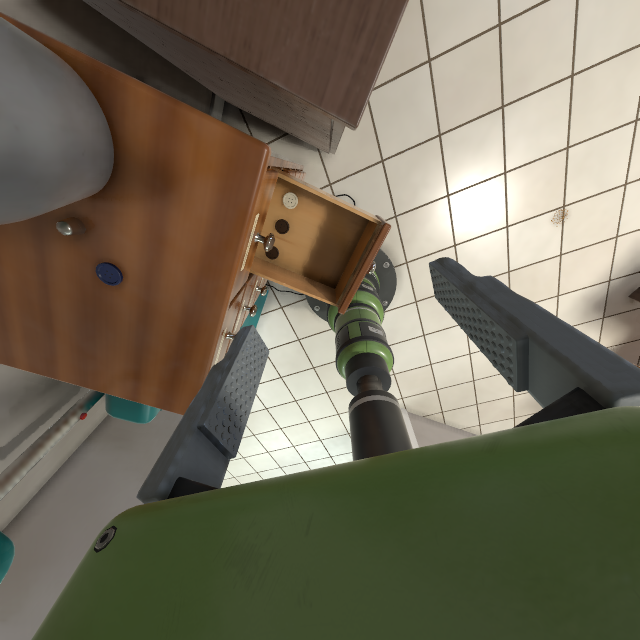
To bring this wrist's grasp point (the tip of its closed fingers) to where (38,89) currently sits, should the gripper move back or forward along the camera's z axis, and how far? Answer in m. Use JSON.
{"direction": "forward", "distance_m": 0.026}

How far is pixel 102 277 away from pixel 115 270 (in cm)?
2.4

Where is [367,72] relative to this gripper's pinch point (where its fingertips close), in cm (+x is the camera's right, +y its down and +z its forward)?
(3.3, -22.7, 9.3)

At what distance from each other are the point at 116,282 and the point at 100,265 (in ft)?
0.080

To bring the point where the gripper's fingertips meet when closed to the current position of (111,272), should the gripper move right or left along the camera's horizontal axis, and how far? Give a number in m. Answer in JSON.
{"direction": "left", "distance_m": 0.270}

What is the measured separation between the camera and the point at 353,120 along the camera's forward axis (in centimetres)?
25.7

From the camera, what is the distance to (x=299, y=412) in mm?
1650

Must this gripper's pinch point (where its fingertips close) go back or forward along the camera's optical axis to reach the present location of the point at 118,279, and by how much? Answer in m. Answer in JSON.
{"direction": "forward", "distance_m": 0.172}

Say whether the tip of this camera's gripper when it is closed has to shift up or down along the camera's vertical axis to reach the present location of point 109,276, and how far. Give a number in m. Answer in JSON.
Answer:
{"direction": "up", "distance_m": 0.049}

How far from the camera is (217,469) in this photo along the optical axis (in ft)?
0.310

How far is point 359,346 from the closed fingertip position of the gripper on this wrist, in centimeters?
51.8

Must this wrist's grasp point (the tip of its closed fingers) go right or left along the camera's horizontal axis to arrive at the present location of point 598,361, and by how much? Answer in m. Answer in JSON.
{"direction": "right", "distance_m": 0.049}

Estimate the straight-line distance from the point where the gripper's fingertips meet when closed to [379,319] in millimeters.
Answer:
712

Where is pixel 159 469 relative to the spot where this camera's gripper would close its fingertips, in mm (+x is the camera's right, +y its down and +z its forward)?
(-62, 52, -66)

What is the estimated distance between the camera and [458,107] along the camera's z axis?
34.09 inches

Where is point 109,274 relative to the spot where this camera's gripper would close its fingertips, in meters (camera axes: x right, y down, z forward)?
(-0.274, -0.052, 0.170)

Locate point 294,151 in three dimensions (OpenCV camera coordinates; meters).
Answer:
(-0.094, -0.624, 0.941)

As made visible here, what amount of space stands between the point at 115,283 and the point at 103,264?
2.5 centimetres

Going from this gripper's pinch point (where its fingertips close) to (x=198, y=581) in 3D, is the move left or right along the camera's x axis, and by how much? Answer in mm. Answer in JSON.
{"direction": "left", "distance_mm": 30}

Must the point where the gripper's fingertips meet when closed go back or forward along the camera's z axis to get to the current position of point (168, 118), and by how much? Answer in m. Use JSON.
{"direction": "forward", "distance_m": 0.094}
